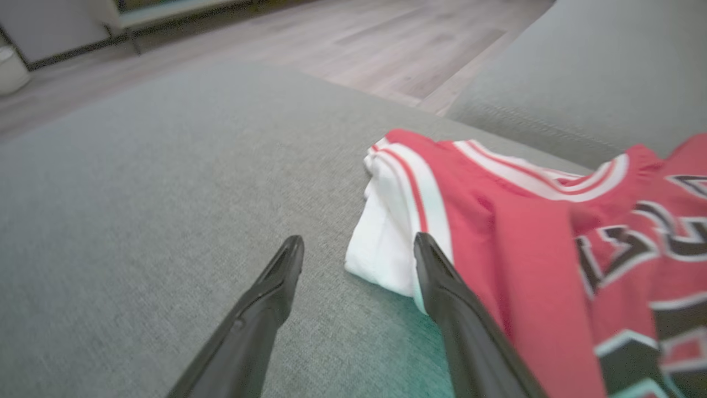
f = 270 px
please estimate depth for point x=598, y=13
632 millimeters from the camera.

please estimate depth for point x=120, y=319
135 millimeters from the camera.

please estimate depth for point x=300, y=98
299 millimeters from the camera.

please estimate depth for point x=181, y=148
230 millimeters from the camera.

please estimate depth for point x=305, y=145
230 millimeters from the camera.

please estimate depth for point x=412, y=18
1825 millimeters from the camera.

